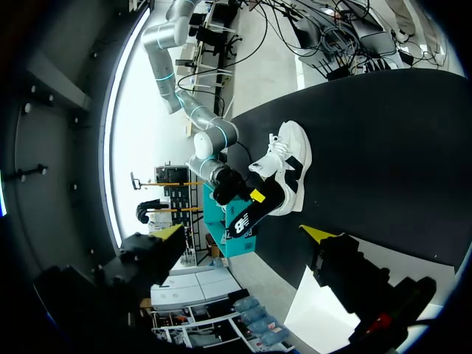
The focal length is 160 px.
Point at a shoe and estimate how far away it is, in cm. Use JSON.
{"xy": [287, 158], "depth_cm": 42.3}
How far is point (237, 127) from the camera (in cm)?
85.6
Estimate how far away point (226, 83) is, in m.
3.021
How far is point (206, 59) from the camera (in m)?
2.931
